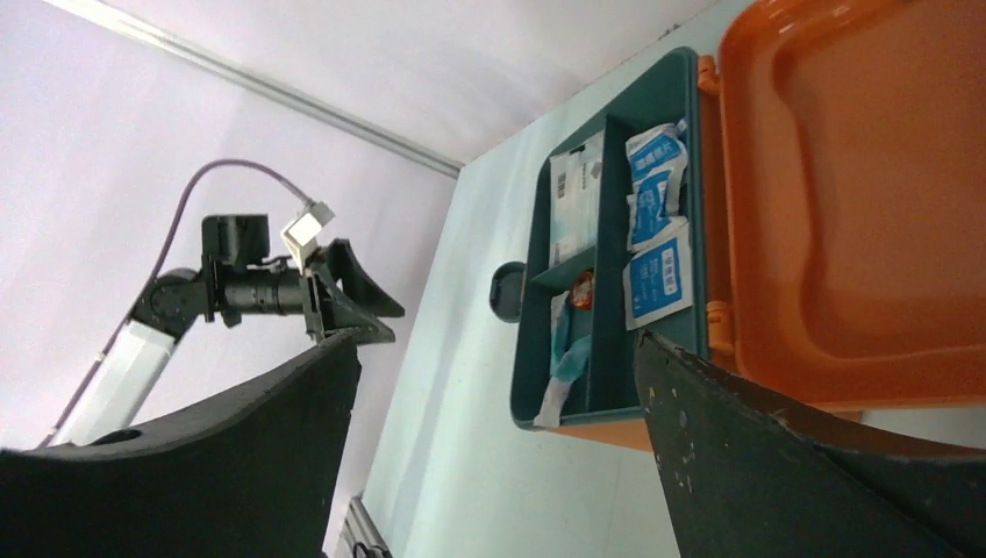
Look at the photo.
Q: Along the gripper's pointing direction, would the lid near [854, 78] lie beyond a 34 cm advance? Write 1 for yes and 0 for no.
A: 0
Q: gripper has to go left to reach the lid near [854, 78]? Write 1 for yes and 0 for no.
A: 0
